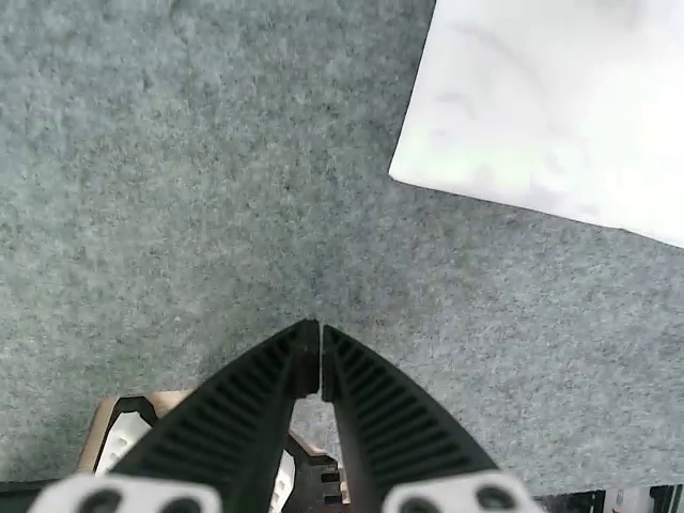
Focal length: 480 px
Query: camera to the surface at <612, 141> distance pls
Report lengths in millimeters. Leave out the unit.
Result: 200
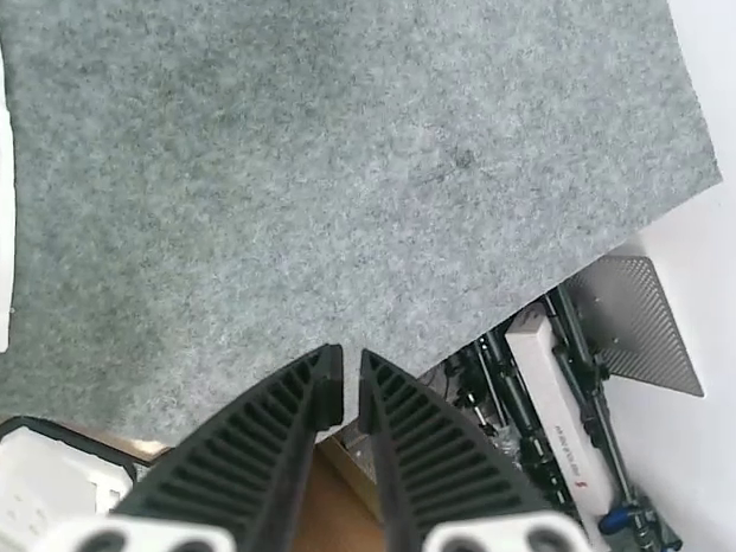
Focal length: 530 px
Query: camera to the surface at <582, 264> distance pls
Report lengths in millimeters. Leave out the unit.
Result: 361
